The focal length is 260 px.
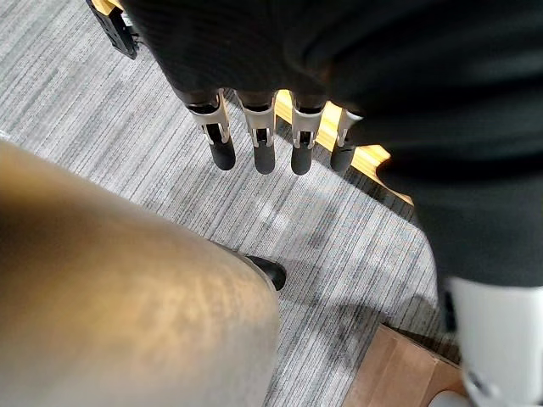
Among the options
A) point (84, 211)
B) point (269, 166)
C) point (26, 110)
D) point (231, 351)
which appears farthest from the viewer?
point (26, 110)

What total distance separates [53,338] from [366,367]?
636 mm

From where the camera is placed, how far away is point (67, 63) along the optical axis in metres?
0.55

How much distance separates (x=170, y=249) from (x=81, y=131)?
62.5 centimetres

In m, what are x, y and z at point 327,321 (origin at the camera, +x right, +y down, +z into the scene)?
(0.102, 0.236, 0.551)

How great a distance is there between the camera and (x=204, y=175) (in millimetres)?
558

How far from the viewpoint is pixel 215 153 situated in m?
0.15

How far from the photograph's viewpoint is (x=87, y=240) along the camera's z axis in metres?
0.06

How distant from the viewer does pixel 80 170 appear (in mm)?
534

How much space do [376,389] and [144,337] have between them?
641 mm

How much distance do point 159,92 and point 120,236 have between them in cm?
60.8

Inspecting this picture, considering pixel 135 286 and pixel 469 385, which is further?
pixel 469 385

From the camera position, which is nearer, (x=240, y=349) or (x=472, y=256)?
(x=472, y=256)

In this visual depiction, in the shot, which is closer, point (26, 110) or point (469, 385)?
point (469, 385)

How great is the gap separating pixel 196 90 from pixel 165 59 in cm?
1.5

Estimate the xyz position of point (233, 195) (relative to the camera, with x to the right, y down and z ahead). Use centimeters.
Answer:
(-10.0, -3.3, 55.9)

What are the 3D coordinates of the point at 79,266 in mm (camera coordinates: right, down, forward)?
(-45, 12, 58)

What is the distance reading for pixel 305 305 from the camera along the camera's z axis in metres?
0.55

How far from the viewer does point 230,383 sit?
9.4 cm

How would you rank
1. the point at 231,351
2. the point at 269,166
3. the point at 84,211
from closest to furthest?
the point at 84,211 < the point at 231,351 < the point at 269,166

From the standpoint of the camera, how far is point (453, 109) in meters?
0.05

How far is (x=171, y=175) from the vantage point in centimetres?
55.2

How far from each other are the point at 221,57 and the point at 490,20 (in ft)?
0.20
